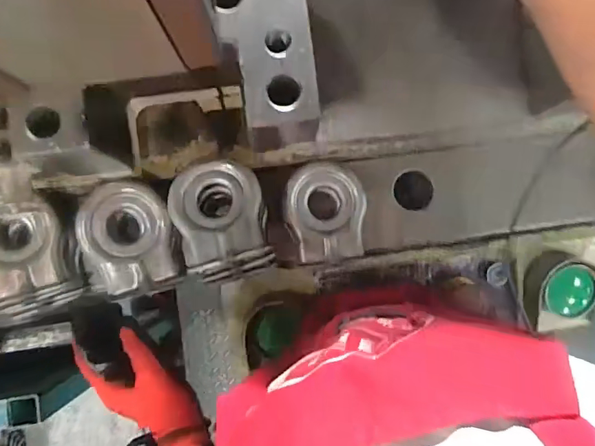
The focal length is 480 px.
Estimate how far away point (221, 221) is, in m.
0.501
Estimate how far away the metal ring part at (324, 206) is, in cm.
56.2
